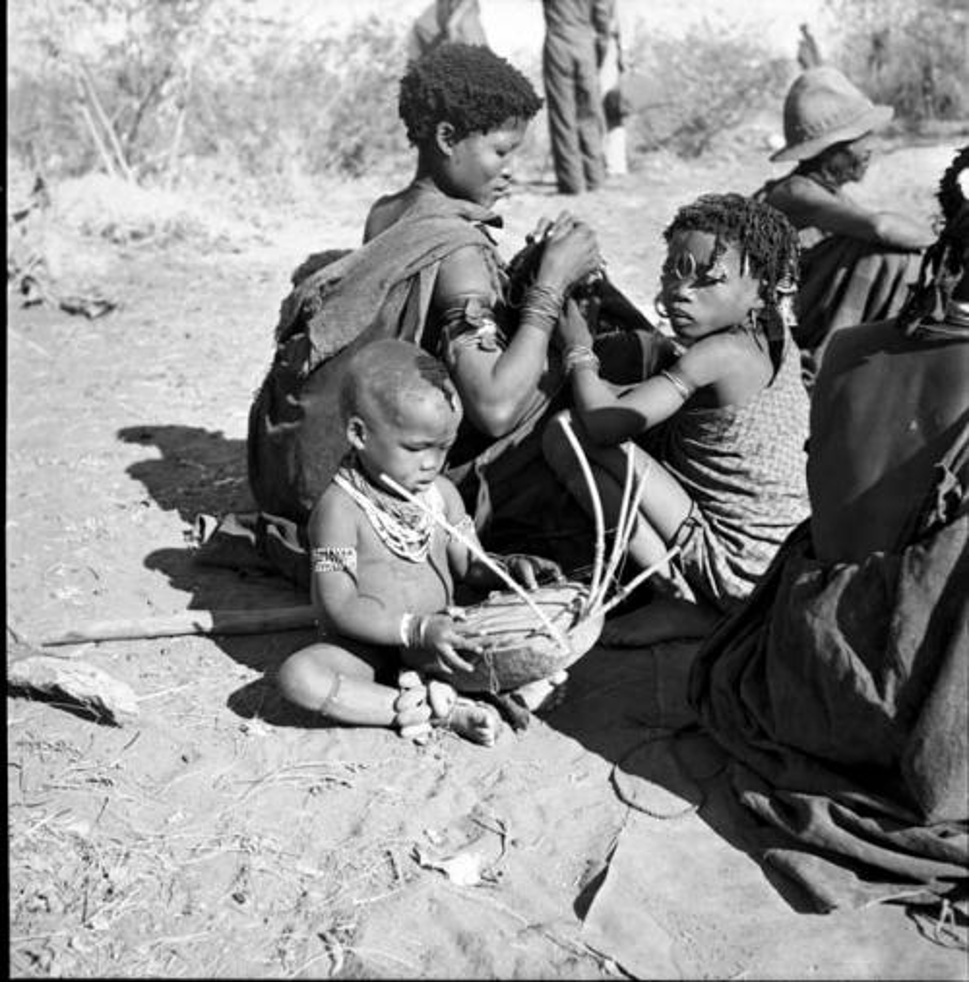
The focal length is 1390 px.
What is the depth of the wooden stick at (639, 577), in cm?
338.7
